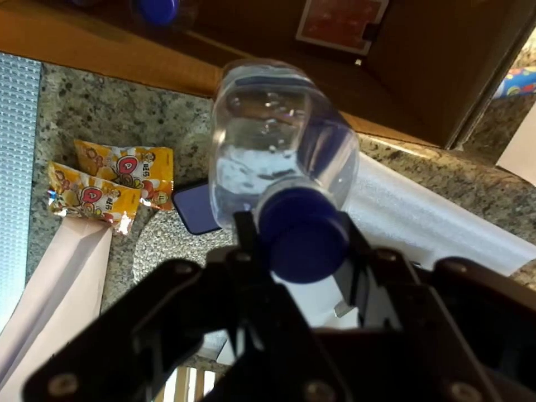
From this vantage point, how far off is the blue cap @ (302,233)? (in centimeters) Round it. 14cm
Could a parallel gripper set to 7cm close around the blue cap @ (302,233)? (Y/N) Y
